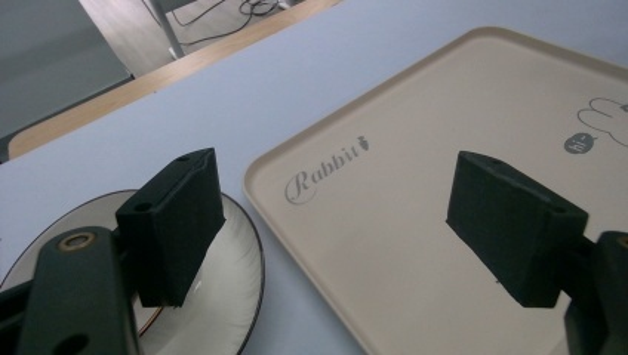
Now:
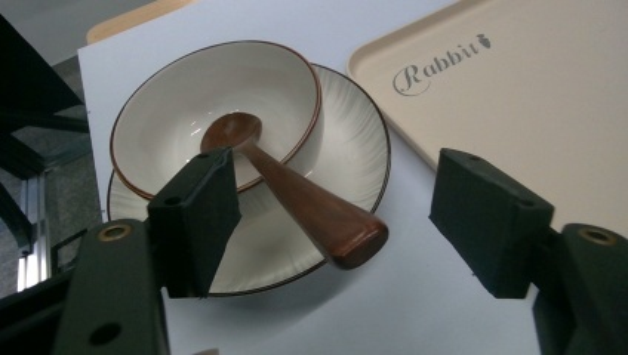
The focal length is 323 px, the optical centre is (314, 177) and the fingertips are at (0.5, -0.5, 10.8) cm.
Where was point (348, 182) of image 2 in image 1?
[235, 305]
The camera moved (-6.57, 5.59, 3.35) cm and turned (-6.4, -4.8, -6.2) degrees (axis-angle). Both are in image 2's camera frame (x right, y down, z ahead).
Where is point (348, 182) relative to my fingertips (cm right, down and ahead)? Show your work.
Same point in image 1: (235, 305)
Lens distortion: small
With the camera's turn undone = (235, 305) rotated by (6.4, 4.8, 6.2) degrees = (255, 256)
Disparity in x = 255 - 348 = -93 px
Pixels from centre = 255 - 314 = -59 px
Depth = (focal length × move right - pixels from centre × move ahead) / disparity = (323 × (-6.57) - (-59) × 3.35) / (-93) = (-2122.11 - (-197.65)) / (-93) = -1924.46 / (-93) = 20.7 cm
Right of the camera = (x - centre x) × depth / focal length = (348 - 314) × 20.7 / 323 = 2.2 cm
Down from the camera = (y - centre y) × depth / focal length = (182 - 177) × 20.7 / 323 = 0.3 cm
Offset = (right, down, depth) - fingertips = (2.2, 0.3, 20.7) - (0.5, -0.5, 10.8) = (1.7, 0.8, 9.9) cm
Between the fingers? no
